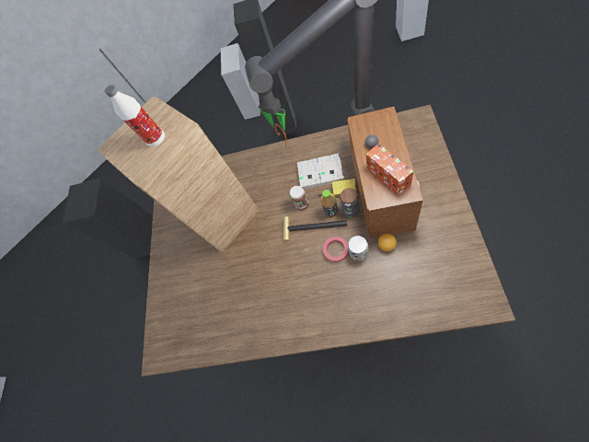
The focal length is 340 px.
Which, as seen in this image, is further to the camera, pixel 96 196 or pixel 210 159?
pixel 96 196

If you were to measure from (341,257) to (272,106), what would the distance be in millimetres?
672

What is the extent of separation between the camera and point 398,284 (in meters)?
1.335

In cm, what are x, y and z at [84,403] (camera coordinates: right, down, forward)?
(-141.5, 122.9, 228.6)

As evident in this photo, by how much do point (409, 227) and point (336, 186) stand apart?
14.54 inches

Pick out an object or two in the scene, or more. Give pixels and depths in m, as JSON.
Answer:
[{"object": "box", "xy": [389, 168], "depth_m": 1.141}, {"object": "sponge", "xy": [341, 185], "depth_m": 1.530}, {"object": "bottle", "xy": [135, 117], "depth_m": 0.968}, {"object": "hammer", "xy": [308, 226], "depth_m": 1.498}]

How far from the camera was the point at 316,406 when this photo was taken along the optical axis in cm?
197.0

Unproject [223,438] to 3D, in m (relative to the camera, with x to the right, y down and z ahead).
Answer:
(-0.422, 1.288, 2.010)

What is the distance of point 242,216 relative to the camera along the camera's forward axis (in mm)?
1540

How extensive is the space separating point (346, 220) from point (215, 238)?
0.572 m

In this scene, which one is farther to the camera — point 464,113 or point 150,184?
point 464,113

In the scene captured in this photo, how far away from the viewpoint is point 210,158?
1191mm

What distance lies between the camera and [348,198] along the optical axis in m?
1.380

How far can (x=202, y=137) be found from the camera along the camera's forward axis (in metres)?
1.111

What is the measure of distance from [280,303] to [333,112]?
1.920 meters

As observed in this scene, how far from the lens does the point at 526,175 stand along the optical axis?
2247 mm

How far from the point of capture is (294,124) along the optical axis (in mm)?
2750

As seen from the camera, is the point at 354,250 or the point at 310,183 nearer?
the point at 354,250
